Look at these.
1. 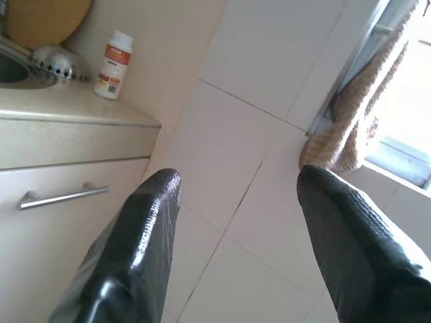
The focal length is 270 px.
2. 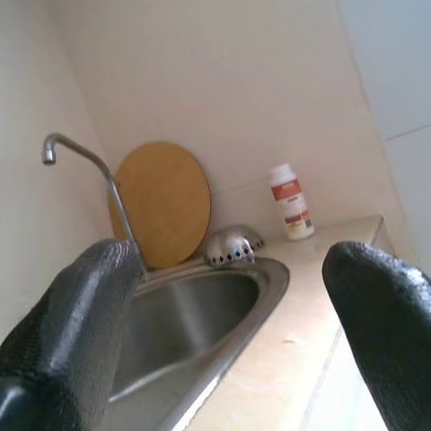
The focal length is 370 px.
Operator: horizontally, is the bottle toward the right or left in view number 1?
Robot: left
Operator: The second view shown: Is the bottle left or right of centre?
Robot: right
